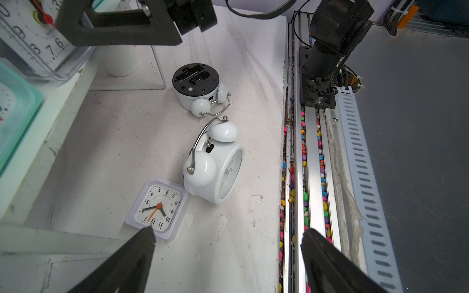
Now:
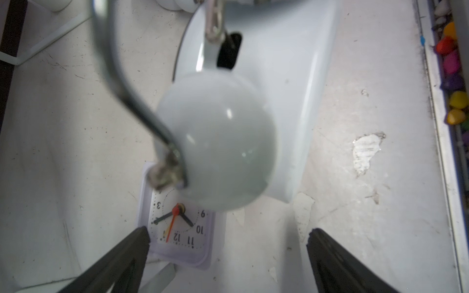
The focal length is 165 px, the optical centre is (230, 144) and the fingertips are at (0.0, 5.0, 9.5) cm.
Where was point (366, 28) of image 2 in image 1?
[264, 153]
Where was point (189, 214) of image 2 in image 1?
[165, 210]
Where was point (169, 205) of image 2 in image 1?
[155, 202]
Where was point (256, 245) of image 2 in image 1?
[193, 240]
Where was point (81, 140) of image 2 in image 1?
[97, 153]
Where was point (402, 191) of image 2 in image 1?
[264, 222]
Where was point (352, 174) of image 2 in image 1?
[247, 211]
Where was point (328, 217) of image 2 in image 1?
[232, 230]
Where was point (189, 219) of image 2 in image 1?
[164, 212]
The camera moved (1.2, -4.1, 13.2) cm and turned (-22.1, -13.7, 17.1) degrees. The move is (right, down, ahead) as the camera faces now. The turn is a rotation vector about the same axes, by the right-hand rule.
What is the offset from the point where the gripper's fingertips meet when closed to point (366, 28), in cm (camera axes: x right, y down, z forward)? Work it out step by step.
Same point in image 1: (264, 153)
Lens distortion: small
Corrected for the turn = (264, 153) rotated by (22.1, 13.7, -17.1) degrees = (303, 67)
Shift in x = 303 - 366 = -63 px
Pixels from centre = 303 - 230 = 73 px
Depth = (focal length × move right - pixels from centre × move ahead) / shift = (165 × 1.2 - 73 × 13.2) / (-63) = (198 - 963.6) / (-63) = -765.6 / (-63) = 12.2 cm
Right of the camera ≈ 10.1 cm
Down from the camera ≈ -8.0 cm
Offset = (right, down, depth) - fingertips = (10.1, -8.0, 12.2) - (0.0, 5.0, 9.5) = (10.1, -13.0, 2.7) cm
Between the fingers? no
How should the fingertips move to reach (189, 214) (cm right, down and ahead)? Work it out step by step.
Same point in image 1: (165, 210)
Lens distortion: small
Corrected for the turn = (165, 210) rotated by (22.1, 13.7, -17.1) degrees = (221, 151)
Shift in y = 151 - 214 = -63 px
Pixels from centre = 151 - 144 = 7 px
Depth = (focal length × move down - pixels from centre × move ahead) / shift = (165 × (-4.1) - 7 × 13.2) / (-63) = (-676.5 - 92.4) / (-63) = -768.9 / (-63) = 12.2 cm
Right of the camera ≈ -3.0 cm
Down from the camera ≈ 4.9 cm
Offset = (right, down, depth) - fingertips = (-3.0, 4.9, 12.2) - (0.0, 5.0, 9.5) = (-3.0, -0.1, 2.7) cm
Between the fingers? no
